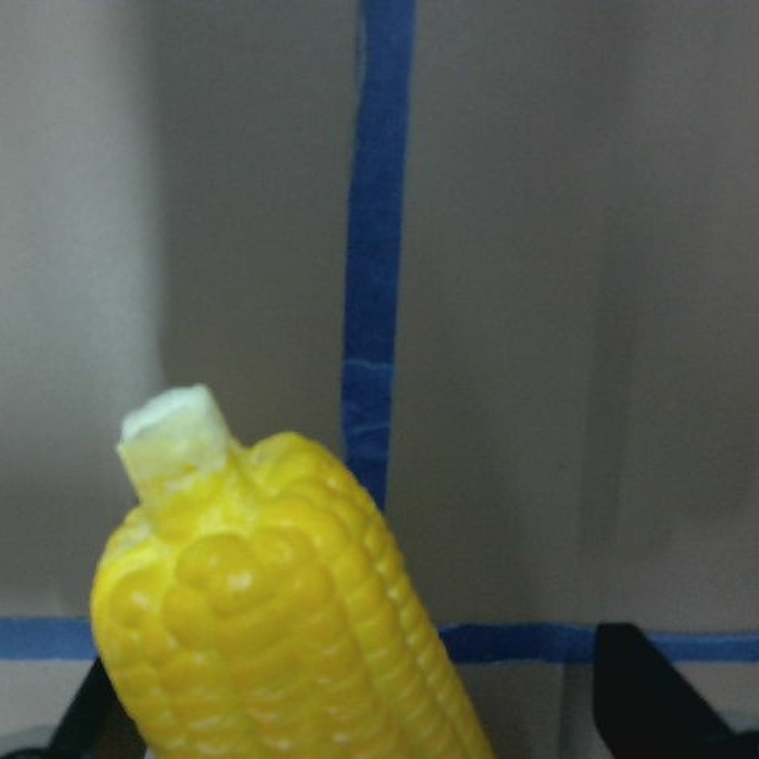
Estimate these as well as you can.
The side of the gripper that the corn located at (274,633) is on is the left.
The distance from the camera to the corn located at (274,633) is 102 mm.
